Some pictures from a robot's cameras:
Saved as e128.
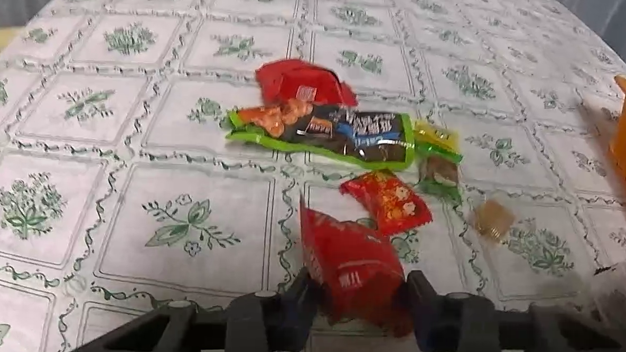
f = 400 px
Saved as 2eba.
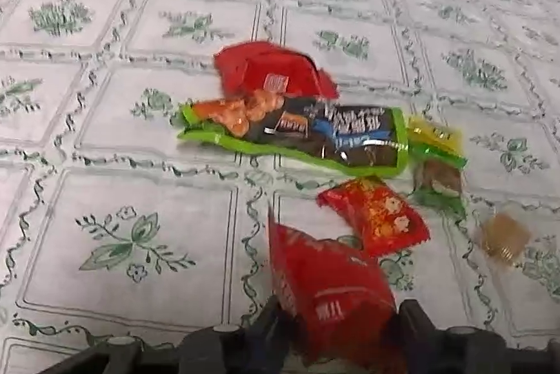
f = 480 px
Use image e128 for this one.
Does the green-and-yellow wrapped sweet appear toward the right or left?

Right.

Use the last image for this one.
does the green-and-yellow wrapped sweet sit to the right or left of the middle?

Right.

